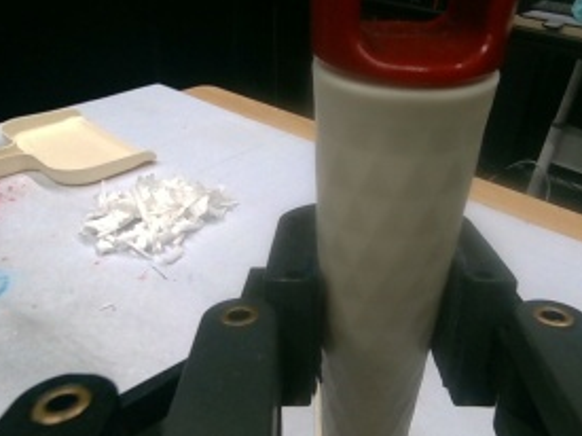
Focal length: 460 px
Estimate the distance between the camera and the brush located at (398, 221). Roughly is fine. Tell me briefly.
About 7 centimeters.
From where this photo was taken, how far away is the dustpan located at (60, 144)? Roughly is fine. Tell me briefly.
Around 56 centimeters.
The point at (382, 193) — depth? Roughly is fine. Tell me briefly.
Somewhere near 7 centimeters.
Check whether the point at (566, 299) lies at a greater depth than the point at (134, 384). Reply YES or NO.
YES
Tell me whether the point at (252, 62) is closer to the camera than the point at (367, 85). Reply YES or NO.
NO
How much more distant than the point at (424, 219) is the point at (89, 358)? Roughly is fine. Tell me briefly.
About 23 centimeters further away.
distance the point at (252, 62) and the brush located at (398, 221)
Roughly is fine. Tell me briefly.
Approximately 165 centimeters.
